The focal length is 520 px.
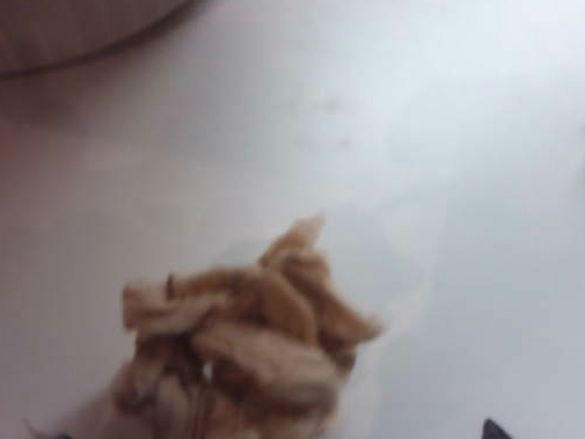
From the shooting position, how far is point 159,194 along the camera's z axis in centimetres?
15.4

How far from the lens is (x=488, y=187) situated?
0.554ft

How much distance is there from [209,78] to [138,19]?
0.026 m

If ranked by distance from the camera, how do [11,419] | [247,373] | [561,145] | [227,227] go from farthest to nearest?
[561,145] > [227,227] > [11,419] > [247,373]

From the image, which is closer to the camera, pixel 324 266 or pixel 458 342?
pixel 324 266

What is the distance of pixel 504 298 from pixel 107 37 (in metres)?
0.142

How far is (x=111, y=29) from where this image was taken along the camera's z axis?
0.524ft

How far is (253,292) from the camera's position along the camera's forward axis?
11.3cm

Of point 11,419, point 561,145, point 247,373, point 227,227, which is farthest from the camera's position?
point 561,145

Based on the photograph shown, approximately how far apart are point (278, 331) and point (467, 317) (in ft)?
0.223

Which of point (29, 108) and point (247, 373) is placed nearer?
point (247, 373)

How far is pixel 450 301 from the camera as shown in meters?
0.153

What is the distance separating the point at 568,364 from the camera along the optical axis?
15.1 cm

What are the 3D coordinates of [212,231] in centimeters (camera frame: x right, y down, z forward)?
(-2.3, 0.3, 15.2)

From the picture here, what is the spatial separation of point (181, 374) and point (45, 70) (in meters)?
0.106

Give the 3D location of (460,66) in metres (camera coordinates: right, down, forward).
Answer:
(0.059, -0.054, 0.185)

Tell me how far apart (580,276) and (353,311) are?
91mm

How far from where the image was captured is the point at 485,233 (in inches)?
6.41

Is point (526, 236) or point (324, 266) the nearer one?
point (324, 266)

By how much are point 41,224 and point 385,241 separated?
96 millimetres

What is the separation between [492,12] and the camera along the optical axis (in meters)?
0.195

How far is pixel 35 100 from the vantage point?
160 mm

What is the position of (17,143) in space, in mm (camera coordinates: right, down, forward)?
(-77, -21, 154)
